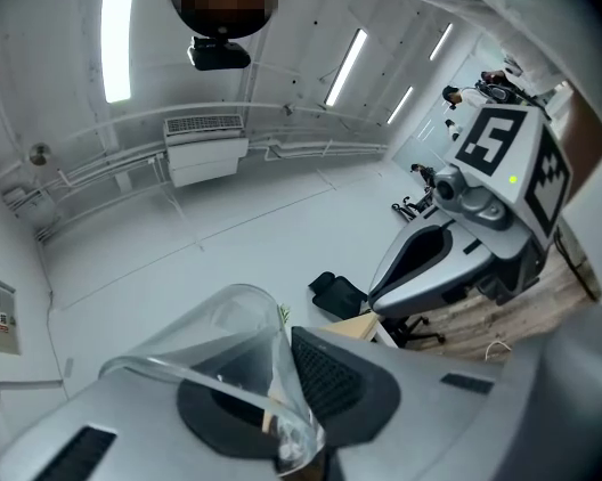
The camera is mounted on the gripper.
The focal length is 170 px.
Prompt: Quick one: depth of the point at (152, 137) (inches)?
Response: Estimated at 51.7 in.

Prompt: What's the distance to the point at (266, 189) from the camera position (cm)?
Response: 231.0 cm.

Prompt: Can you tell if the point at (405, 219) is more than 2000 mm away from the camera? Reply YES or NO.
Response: YES

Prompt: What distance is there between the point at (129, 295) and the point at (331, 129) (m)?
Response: Looks like 4.582 m.

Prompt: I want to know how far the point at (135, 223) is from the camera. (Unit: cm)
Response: Roughly 128.9 cm from the viewpoint.

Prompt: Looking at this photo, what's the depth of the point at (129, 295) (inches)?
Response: Maybe 39.1 in.

